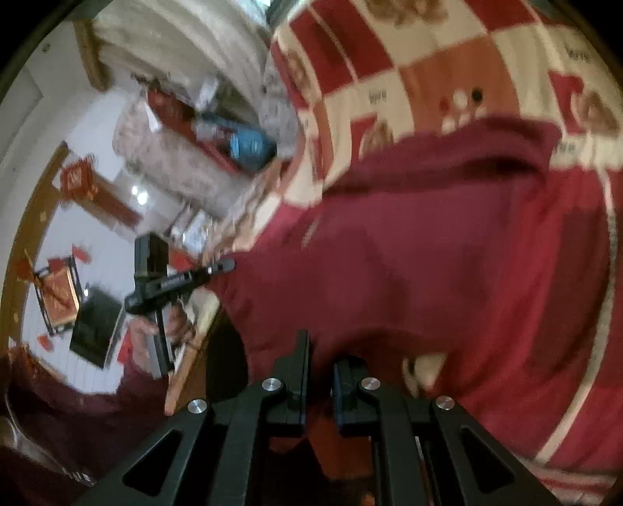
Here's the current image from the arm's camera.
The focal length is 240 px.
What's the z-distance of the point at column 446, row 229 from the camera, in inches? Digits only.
8.3

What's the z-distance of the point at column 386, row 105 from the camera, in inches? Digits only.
17.1

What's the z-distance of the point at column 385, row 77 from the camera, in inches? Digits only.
15.3

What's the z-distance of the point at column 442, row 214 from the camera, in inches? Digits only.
8.9

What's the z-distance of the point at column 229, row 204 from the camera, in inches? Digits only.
64.9

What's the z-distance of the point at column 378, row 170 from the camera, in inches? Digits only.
14.2

